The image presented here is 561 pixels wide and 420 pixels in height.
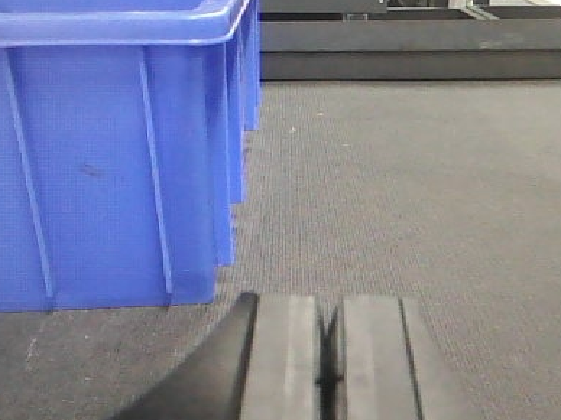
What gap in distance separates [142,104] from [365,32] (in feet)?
2.135

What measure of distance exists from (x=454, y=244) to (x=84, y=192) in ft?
0.829

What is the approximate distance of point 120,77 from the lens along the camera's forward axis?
1.176 ft

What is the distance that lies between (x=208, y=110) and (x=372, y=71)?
2.055 feet

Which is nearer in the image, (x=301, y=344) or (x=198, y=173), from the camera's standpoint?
(x=301, y=344)

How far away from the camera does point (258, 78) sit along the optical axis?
74.6cm

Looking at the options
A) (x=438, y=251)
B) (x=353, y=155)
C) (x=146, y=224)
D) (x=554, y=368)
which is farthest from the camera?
(x=353, y=155)

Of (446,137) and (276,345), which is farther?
(446,137)

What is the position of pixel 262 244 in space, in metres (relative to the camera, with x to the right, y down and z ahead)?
(-0.012, 0.024, 0.498)

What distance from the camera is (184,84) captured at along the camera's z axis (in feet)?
1.195

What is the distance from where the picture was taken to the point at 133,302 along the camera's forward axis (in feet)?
1.363

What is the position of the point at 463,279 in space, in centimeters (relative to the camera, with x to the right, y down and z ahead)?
(11.6, 4.4, 44.8)

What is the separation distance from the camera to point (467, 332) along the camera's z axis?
39.0 cm

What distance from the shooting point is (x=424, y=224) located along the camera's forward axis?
1.732 feet

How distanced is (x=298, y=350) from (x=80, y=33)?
11.15 inches

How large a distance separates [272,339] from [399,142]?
2.103ft

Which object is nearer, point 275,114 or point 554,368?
point 554,368

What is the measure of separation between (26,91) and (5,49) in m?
0.023

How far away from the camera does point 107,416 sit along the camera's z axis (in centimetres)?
32.7

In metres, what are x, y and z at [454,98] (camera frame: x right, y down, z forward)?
(0.219, -0.140, 0.885)

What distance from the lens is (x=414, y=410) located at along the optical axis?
8.4cm

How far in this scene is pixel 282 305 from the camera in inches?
4.20

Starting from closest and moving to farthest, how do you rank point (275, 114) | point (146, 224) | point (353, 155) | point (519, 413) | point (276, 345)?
1. point (276, 345)
2. point (519, 413)
3. point (146, 224)
4. point (353, 155)
5. point (275, 114)
